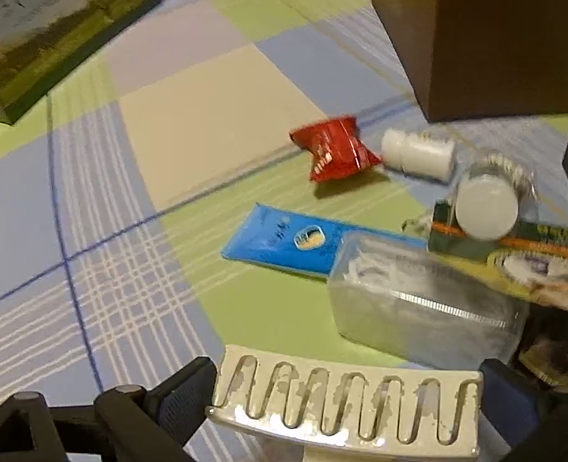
1. From the camera's point of view, is the point at <271, 158> more than 540 mm away?
nope
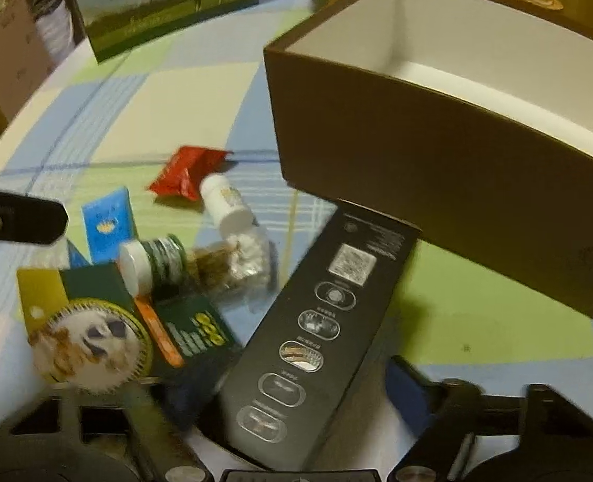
2. From the camera's point of view, is the point at <491, 87> more than 180 mm away?
yep
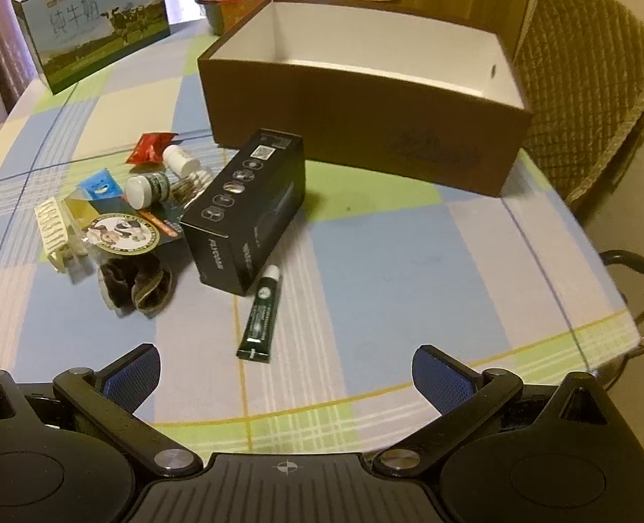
3. From the camera's point of view, is the point at <599, 300> more than 140 mm away?
yep
